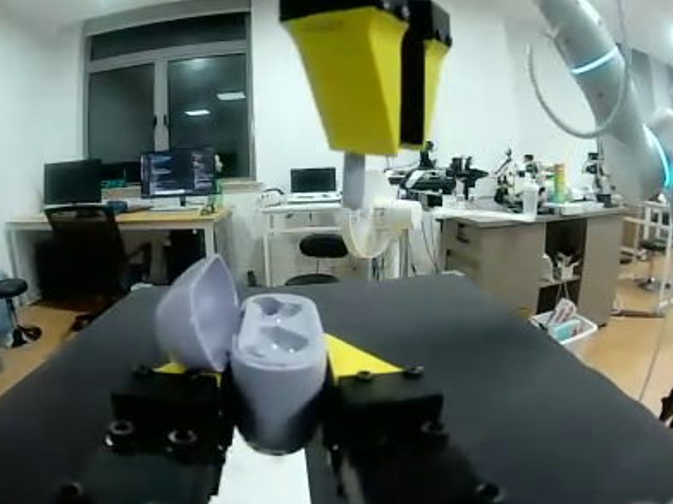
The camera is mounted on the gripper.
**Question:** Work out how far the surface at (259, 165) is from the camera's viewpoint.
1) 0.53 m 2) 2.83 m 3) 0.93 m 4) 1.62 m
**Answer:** 2

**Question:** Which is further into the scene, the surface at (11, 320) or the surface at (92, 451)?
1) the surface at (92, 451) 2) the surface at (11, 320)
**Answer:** 2

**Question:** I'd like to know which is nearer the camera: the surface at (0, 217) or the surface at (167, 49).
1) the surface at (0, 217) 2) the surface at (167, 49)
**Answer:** 1

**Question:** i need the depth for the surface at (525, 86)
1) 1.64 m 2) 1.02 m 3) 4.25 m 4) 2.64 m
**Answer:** 4

